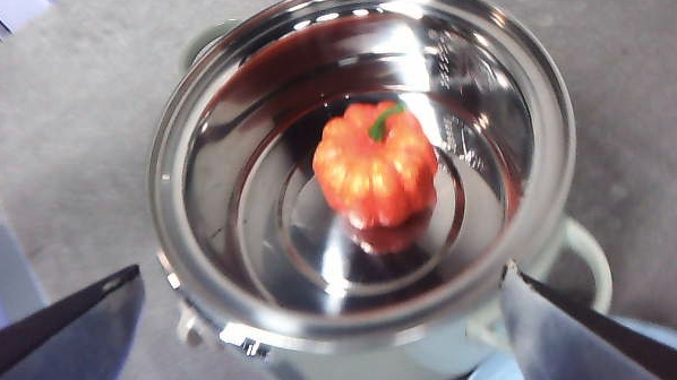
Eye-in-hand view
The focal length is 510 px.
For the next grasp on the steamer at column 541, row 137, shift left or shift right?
Right

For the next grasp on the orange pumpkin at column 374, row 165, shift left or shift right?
Right

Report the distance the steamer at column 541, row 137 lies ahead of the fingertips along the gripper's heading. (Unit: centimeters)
13.6cm

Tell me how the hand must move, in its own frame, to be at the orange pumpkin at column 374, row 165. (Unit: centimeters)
Right: 3.1cm, down: 3.0cm and forward: 17.5cm

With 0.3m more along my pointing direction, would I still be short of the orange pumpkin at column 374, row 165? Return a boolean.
False

